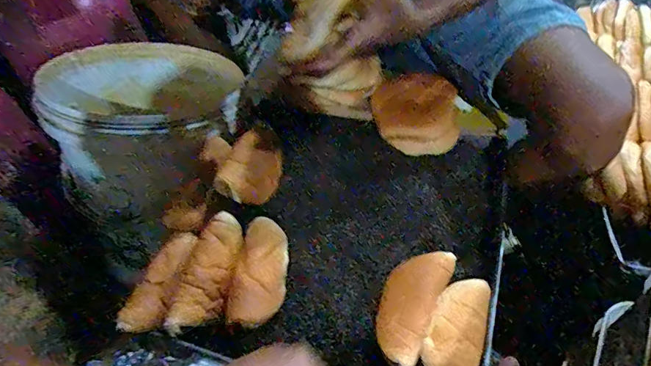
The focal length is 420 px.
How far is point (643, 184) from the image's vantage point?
61.2cm

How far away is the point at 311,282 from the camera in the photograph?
0.557 m

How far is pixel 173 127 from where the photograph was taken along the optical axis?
63.5 cm

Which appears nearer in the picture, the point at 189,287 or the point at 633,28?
the point at 189,287

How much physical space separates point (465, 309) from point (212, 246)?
0.330 m

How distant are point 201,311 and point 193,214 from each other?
141 mm

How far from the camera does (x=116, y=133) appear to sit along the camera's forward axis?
1.995 feet

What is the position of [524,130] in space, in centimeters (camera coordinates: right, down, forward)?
(30.1, -7.9, 61.9)

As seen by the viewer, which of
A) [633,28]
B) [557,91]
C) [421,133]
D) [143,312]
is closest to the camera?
[143,312]

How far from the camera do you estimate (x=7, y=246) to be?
1.752 ft

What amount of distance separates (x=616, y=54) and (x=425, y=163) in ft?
1.863

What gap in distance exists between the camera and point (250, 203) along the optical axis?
61.5 centimetres

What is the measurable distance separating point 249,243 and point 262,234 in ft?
0.069

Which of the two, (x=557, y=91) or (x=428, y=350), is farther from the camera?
(x=557, y=91)

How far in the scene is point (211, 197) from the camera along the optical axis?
0.595 m

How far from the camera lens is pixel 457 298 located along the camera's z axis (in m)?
0.503

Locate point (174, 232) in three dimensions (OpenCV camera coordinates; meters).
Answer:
(-0.214, 0.072, 0.606)

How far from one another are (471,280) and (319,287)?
19.9 cm

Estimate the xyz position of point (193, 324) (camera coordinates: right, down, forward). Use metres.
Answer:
(-0.163, 0.177, 0.527)

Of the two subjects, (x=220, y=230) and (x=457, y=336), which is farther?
(x=220, y=230)

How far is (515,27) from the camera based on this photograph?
559 millimetres

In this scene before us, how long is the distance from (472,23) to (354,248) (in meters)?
0.392

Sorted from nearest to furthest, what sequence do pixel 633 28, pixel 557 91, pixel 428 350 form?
pixel 428 350 → pixel 557 91 → pixel 633 28
